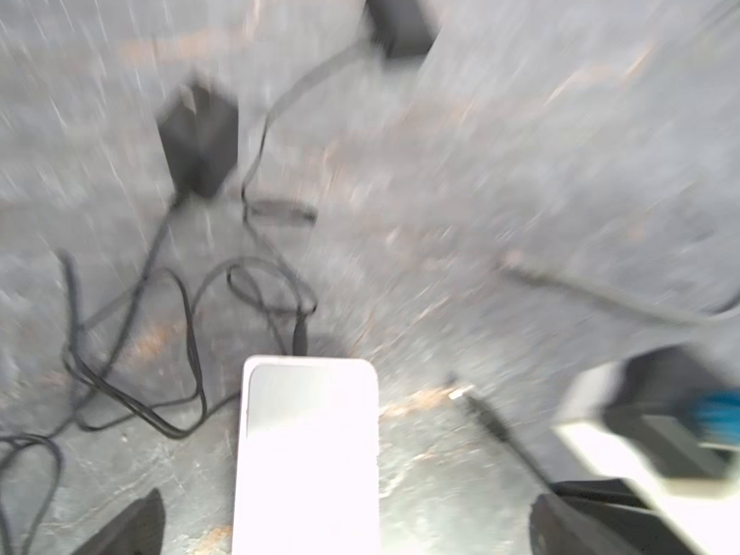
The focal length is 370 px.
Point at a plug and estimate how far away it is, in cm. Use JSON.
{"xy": [403, 34], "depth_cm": 25.6}
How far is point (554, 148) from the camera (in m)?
0.308
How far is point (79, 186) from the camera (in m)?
0.204
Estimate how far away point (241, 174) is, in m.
0.230
